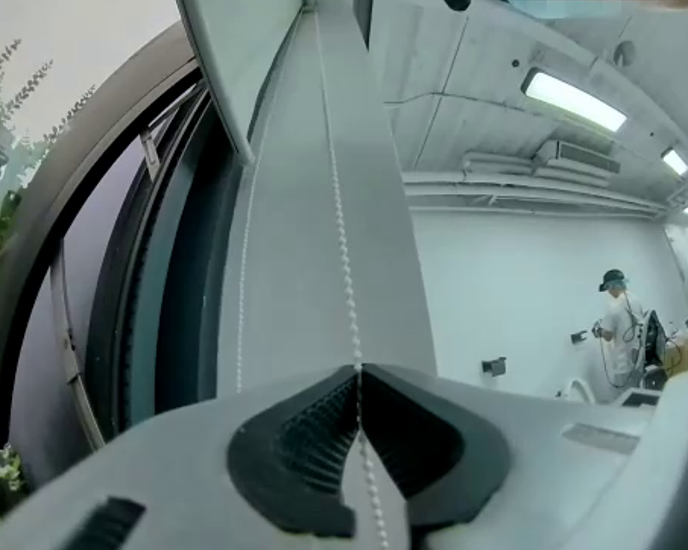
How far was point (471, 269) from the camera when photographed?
6.071 feet

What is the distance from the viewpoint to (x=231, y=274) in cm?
24.7

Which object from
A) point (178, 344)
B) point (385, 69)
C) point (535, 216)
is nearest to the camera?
point (178, 344)

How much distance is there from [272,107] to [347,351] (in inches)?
16.41

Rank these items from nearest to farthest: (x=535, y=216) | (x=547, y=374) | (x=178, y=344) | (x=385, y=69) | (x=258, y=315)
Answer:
(x=178, y=344)
(x=258, y=315)
(x=385, y=69)
(x=547, y=374)
(x=535, y=216)

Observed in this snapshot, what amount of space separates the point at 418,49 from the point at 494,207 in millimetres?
1649

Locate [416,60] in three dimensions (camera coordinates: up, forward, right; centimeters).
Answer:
(130.7, 102.2, 44.4)

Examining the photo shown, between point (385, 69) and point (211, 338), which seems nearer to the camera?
point (211, 338)

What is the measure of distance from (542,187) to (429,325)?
246.1 cm

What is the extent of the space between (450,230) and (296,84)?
6.314 ft

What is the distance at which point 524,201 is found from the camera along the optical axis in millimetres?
2018

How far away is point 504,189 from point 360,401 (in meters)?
2.375

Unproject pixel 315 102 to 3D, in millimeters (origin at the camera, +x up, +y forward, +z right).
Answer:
(309, 346, -53)

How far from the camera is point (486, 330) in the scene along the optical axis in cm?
168.9

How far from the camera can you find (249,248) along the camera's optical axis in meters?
0.258

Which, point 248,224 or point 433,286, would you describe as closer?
point 248,224

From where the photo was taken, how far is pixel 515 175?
1641mm

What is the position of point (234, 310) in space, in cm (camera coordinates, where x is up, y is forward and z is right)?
(-4.0, 23.6, -11.9)

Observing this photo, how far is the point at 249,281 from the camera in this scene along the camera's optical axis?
246mm

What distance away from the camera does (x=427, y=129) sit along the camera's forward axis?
1.540 metres

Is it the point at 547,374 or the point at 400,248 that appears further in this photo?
the point at 547,374

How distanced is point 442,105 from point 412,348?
5.954ft

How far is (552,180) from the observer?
5.364 feet
